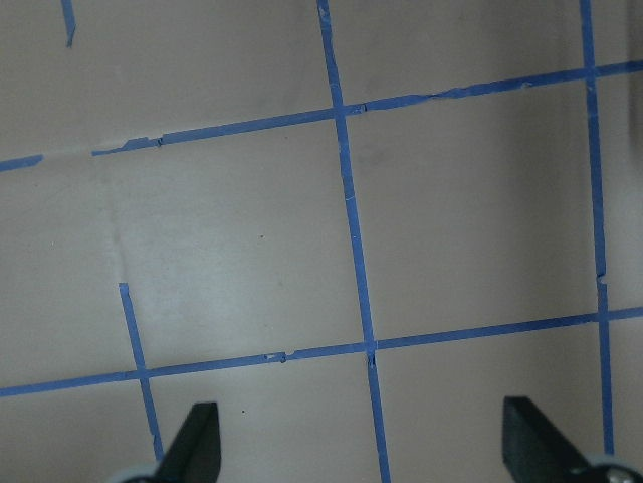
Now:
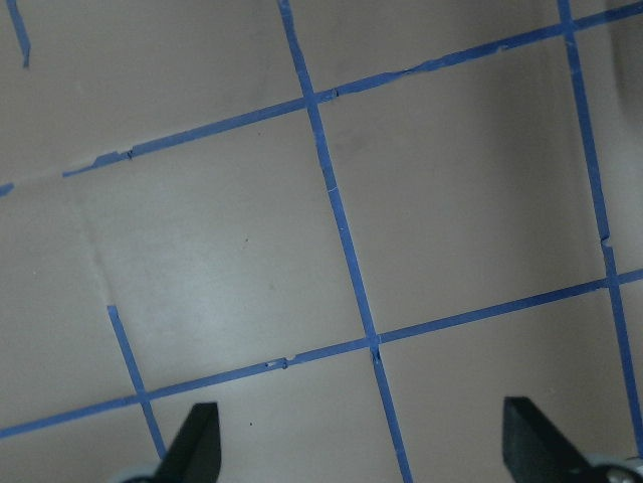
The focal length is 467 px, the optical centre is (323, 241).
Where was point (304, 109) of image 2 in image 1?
[332, 119]
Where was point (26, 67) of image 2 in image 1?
[69, 47]
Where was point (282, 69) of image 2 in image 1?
[316, 79]
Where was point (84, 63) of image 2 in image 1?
[127, 49]
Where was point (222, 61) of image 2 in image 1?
[259, 64]
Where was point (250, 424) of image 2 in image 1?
[243, 411]
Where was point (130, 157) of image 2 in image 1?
[159, 144]
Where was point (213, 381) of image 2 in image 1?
[212, 367]
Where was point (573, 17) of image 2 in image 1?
[596, 64]
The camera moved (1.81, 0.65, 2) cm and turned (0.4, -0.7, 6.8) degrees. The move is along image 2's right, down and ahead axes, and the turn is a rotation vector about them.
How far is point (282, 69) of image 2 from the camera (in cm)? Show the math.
In image 1: (316, 79)
Lens distortion: small
Corrected for the turn = (316, 79) rotated by (-0.4, 0.7, -6.8) degrees = (303, 84)
Disparity in x = 303 - 282 = 21 px
Pixels from centre = 303 - 323 = -20 px
Depth = (focal length × move right - pixels from centre × move ahead) / disparity = (467 × 1.81 - (-20) × 2) / 21 = (845.27 - (-40)) / 21 = 885.27 / 21 = 42.2 cm
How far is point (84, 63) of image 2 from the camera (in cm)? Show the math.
In image 1: (127, 49)
Lens distortion: small
Corrected for the turn = (127, 49) rotated by (-0.4, 0.7, -6.8) degrees = (113, 78)
Disparity in x = 113 - 84 = 29 px
Pixels from centre = 113 - 323 = -210 px
Depth = (focal length × move right - pixels from centre × move ahead) / disparity = (467 × 1.81 - (-210) × 2) / 29 = (845.27 - (-420)) / 29 = 1265.27 / 29 = 43.6 cm
